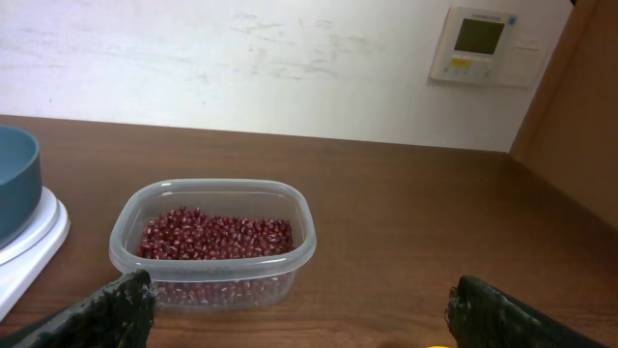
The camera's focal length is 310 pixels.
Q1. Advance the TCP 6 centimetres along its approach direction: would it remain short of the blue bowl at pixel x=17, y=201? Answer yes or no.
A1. Yes

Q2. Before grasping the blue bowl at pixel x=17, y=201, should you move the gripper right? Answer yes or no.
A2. No

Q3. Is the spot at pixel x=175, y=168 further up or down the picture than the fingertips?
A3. Up

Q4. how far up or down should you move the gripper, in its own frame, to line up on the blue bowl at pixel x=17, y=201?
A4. 4.8 centimetres down

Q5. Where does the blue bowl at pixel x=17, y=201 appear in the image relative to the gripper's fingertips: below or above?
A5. Above

